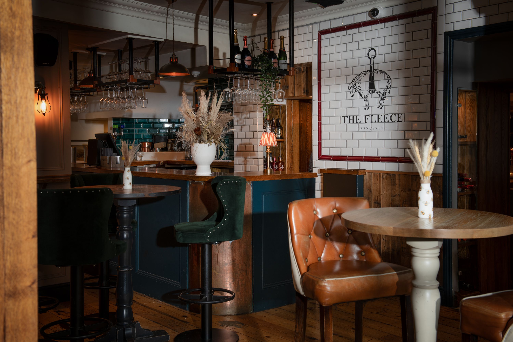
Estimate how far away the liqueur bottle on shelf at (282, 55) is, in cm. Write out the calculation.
Endpoints: (280, 36), (285, 70)
Physical span ≈ 39.3 cm
Apparent span = √((285 − 280)² + (70 − 36)²) = 34 px
Focal length ≈ 480 px
Distance = focal length × physical span ÷ apparent span = 480 × 39.3 ÷ 34 = 554.8 cm
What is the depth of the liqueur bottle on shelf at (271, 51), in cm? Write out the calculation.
Endpoints: (270, 39), (276, 67)
Physical span ≈ 30.4 cm
Apparent span = √((276 − 270)² + (67 − 39)²) = 29 px
Distance = focal length × physical span ÷ apparent span = 480 × 30.4 ÷ 29 = 503.2 cm
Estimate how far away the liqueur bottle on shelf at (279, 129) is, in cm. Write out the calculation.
Endpoints: (279, 118), (279, 139)
Physical span ≈ 28.6 cm
Apparent span = 139 − 118 = 21 px
Distance = focal length × physical span ÷ apparent span = 480 × 28.6 ÷ 21 = 653.7 cm
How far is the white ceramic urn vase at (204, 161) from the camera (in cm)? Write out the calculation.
Endpoints: (203, 143), (203, 175)
Physical span ≈ 28.5 cm
Apparent span = 175 − 143 = 32 px
Distance = focal length × physical span ÷ apparent span = 480 × 28.5 ÷ 32 = 427.5 cm
